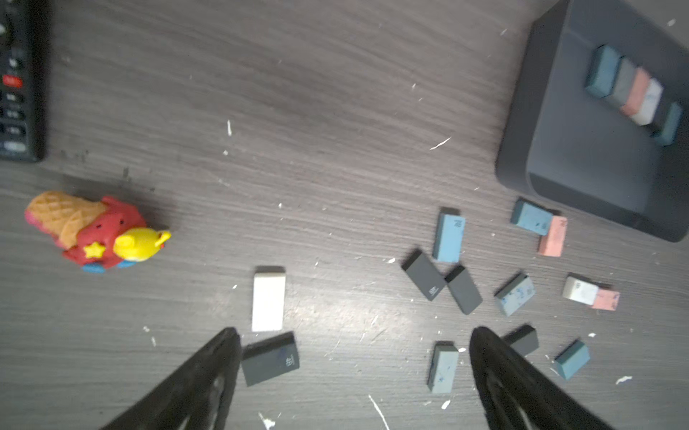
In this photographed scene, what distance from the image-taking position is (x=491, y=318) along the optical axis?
27.3 cm

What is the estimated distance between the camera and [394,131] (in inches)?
8.70

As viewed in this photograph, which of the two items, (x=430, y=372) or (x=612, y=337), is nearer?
(x=430, y=372)

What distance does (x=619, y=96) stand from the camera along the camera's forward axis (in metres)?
0.27

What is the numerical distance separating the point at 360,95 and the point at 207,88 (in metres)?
0.12

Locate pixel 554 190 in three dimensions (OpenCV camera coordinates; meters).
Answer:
(0.231, -0.017, 0.272)

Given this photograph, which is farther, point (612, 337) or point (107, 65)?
point (612, 337)

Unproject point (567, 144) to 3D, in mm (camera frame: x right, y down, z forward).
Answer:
(249, -67, 275)

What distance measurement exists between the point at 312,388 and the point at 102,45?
298 mm

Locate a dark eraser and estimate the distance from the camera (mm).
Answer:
(270, 358), 202 mm

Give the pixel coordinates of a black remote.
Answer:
[18, 81]

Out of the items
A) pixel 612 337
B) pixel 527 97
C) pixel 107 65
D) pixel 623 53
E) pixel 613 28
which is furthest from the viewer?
pixel 612 337

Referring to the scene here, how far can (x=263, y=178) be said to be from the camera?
0.19 metres

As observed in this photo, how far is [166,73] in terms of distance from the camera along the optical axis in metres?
0.17

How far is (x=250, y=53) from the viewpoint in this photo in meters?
0.18

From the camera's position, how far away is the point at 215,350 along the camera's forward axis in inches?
3.17

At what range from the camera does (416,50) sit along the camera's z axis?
8.60 inches

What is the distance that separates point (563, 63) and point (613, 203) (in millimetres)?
183

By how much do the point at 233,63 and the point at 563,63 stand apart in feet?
1.09
